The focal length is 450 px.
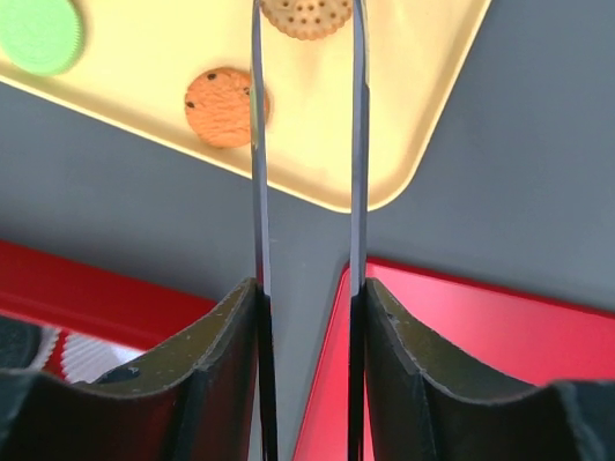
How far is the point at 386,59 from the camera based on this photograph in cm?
22.9

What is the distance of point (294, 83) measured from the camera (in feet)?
0.770

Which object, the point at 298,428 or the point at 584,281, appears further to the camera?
the point at 298,428

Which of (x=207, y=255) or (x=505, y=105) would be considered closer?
(x=505, y=105)

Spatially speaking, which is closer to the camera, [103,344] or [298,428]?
[103,344]

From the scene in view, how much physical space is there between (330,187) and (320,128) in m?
0.032

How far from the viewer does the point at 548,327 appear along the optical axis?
0.863 feet

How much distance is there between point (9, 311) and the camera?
8.54 inches

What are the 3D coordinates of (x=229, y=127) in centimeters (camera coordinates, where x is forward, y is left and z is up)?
(23.5, 4.0, 5.3)

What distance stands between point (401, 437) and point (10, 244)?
266mm

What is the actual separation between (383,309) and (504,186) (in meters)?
0.164

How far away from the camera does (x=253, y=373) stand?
0.121 metres

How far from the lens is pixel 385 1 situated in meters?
0.221

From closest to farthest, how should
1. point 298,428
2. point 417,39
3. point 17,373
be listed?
point 17,373, point 417,39, point 298,428

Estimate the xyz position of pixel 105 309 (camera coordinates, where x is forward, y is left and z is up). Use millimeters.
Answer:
(239, 105, -41)

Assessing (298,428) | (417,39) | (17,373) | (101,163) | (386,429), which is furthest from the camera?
(298,428)

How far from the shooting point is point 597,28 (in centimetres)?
22.0

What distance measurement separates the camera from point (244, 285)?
0.134 m

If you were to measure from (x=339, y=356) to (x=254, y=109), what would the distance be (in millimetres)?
152

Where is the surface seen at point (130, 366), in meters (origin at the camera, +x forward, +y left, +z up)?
(0.079, 0.031, -0.023)

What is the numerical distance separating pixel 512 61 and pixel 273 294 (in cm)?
18.2

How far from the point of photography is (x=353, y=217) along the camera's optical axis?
25.2 cm

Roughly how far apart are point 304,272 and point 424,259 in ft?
0.228
